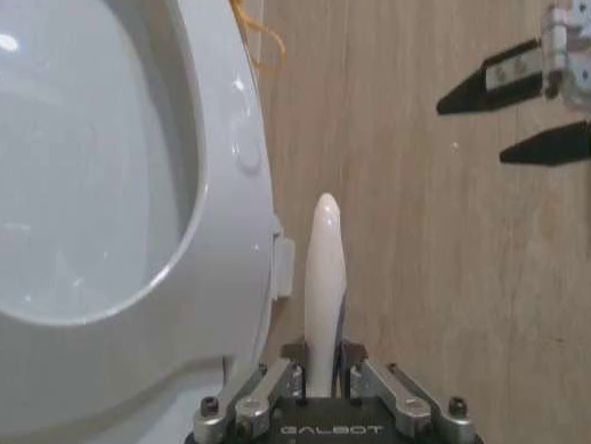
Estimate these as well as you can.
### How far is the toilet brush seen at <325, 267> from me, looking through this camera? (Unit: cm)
18.0 centimetres

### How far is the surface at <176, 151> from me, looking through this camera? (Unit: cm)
38.1 centimetres

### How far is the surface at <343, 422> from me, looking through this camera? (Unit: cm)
12.5 centimetres

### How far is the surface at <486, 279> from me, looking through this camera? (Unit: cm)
54.6 centimetres

